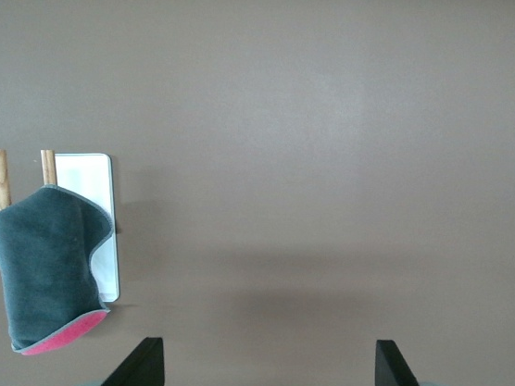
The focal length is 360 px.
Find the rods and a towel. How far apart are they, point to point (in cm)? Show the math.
Rods: pixel (48, 166), depth ≈ 46.9 cm
Towel: pixel (46, 262), depth ≈ 47.2 cm
Difference across the image ≈ 12.7 cm
Depth difference = 47.2 - 46.9 = 0.3 cm
Distance = sqrt(difference across the image^2 + depth difference^2) = sqrt(12.7^2 + 0.3^2) = 12.7 cm
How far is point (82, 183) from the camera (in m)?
0.559
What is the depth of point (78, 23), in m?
0.536
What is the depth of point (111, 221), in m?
0.563
